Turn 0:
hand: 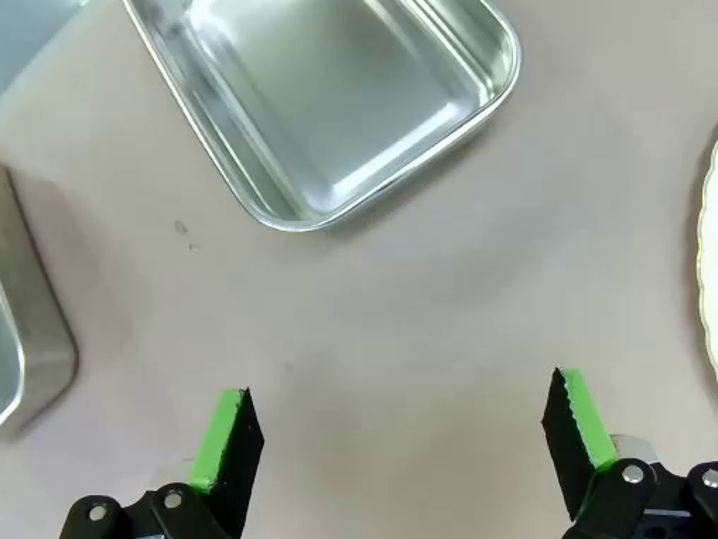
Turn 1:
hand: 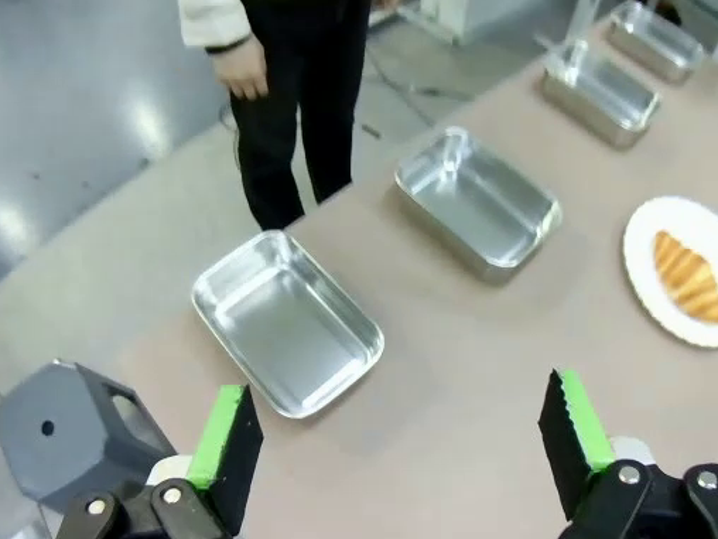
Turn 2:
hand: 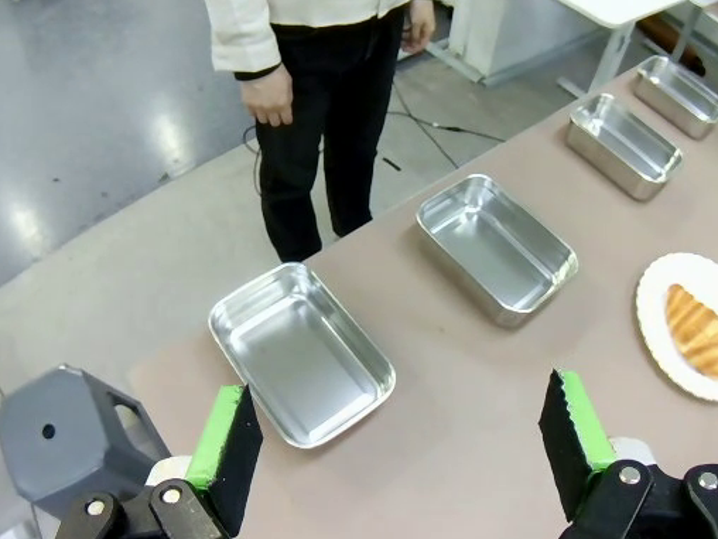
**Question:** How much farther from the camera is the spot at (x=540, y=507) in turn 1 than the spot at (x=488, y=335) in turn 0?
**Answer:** 22.7cm

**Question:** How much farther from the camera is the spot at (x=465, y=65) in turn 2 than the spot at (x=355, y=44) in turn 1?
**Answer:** 123.6cm

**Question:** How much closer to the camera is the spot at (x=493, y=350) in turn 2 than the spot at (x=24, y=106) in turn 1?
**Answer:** 150.2cm

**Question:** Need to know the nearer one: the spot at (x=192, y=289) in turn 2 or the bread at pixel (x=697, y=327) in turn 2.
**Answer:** The bread at pixel (x=697, y=327) in turn 2

